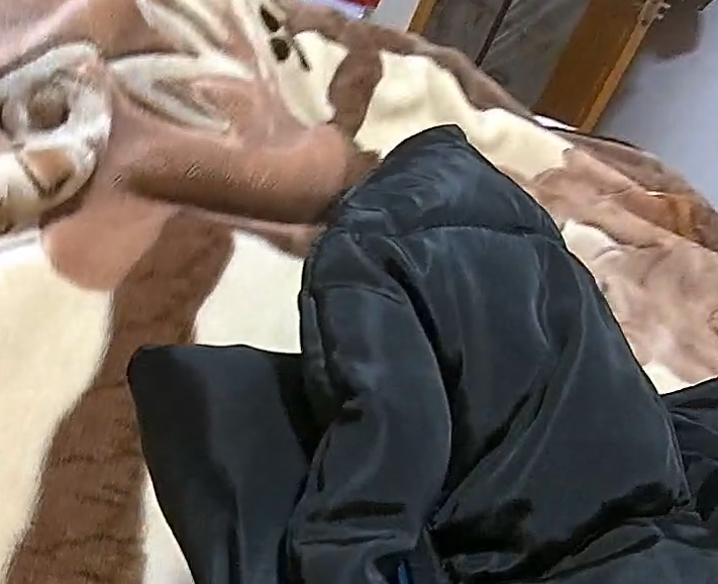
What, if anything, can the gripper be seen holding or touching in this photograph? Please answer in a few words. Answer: Nothing; no gripper is visible.
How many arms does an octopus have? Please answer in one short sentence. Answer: An octopus has eight arms.
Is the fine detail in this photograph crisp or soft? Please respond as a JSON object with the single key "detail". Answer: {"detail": "soft"}
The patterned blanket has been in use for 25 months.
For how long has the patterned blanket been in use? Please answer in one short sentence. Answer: The patterned blanket has been in use for 25 months.
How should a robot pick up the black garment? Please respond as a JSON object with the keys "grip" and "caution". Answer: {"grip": "pinch a fold of the fabric gently but securely", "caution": "avoid snagging or tearing the smooth outer fabric"}
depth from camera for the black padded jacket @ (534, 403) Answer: roughly 105 millimeters
